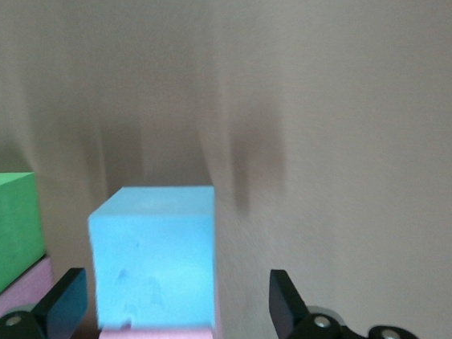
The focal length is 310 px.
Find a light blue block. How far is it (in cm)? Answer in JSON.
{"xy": [151, 234], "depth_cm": 13.2}
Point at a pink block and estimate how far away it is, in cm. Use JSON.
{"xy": [26, 291], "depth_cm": 19.4}
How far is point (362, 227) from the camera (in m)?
0.199
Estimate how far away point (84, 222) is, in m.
0.212
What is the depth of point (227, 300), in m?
0.214
